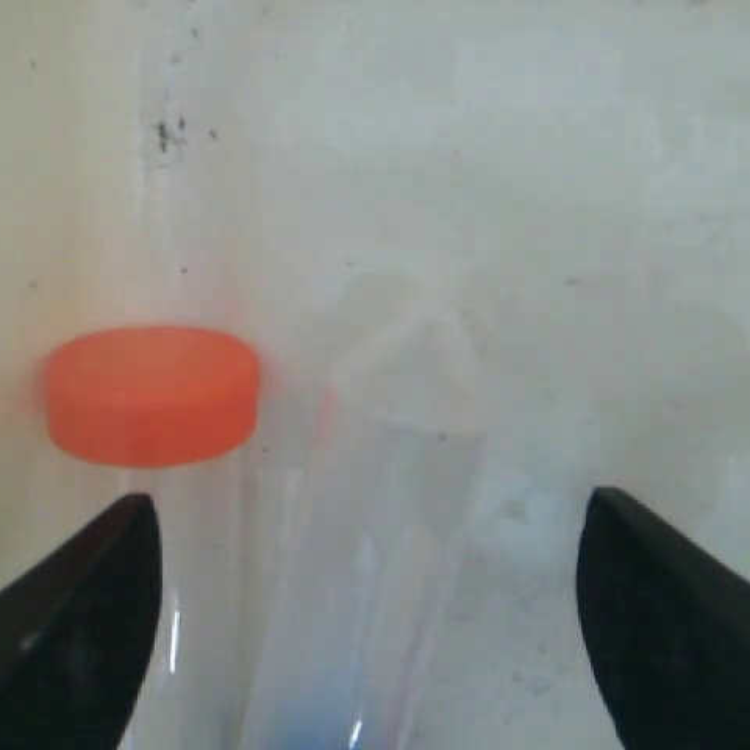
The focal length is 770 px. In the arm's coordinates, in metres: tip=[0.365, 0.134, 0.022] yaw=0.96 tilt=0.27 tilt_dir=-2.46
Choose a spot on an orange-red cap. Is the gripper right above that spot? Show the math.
Orange-red cap: pixel (150, 392)
Spot straight below the gripper: (395, 488)
Gap right in the image ≈ -0.035 m
Gap up in the image ≈ 0.022 m
Image right, in the arm's axes = (cos(yaw), sin(yaw)) = (cos(0.96), sin(0.96)) = (0.574, 0.819)
Image up, in the arm's axes = (-sin(yaw), cos(yaw)) = (-0.819, 0.574)
Move = gap right × image right + gap up × image up = -0.035 × (0.574, 0.819) + 0.022 × (-0.819, 0.574) = (-0.038, -0.016) m
Goal = tip + move = (0.365, 0.134) + (-0.038, -0.016) = (0.327, 0.118) m
Length of the move = √((-0.038)² + (-0.016)²) = 0.041 m
Lined up (within 0.02 m)? 0.041 ≥ 0.02, so no
